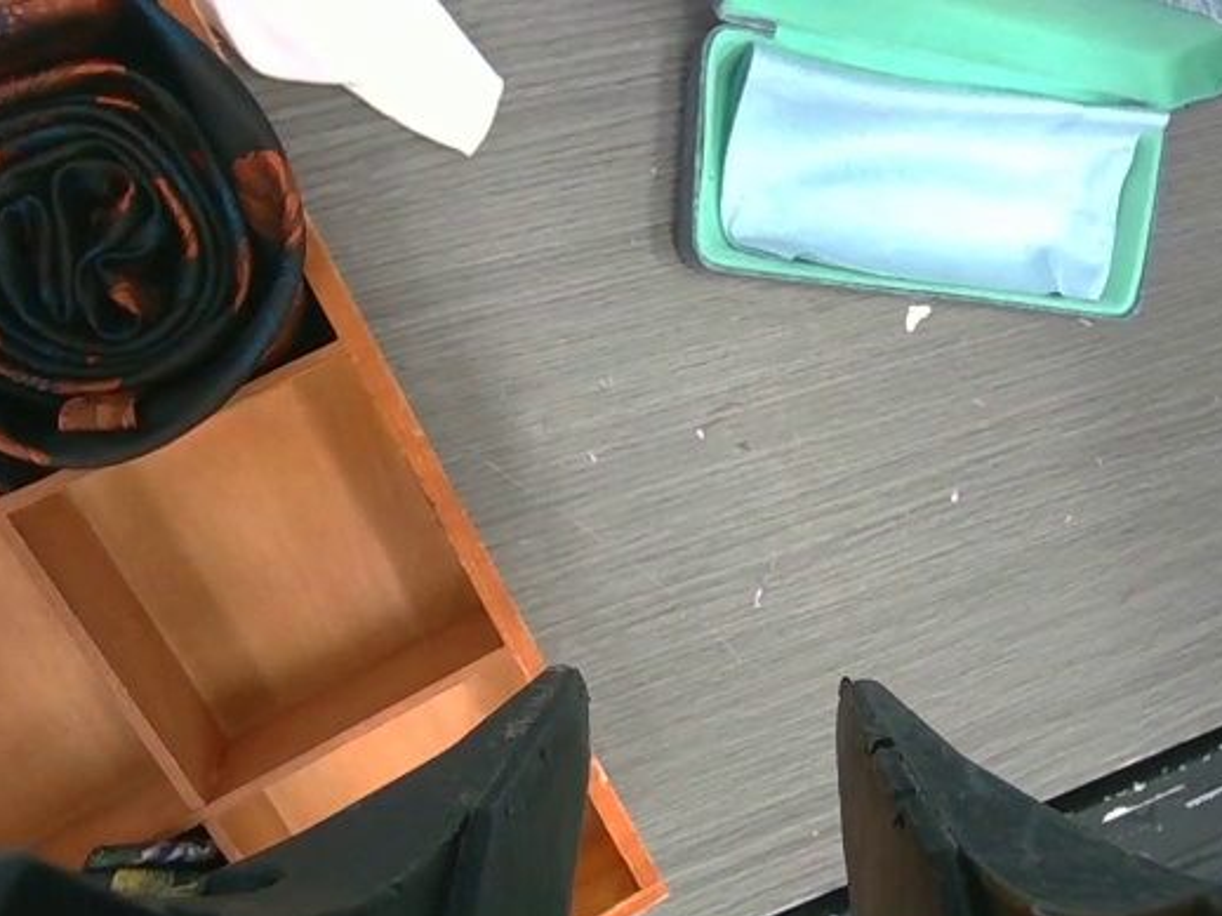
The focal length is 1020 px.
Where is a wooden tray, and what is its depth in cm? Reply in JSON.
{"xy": [147, 648], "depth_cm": 26.1}
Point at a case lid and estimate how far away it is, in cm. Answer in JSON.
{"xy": [1103, 52], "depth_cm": 29.6}
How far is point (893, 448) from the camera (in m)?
0.342
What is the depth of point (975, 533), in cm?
36.0
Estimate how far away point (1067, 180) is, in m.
0.334
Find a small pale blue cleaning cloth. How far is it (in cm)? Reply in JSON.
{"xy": [921, 182], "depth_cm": 32.0}
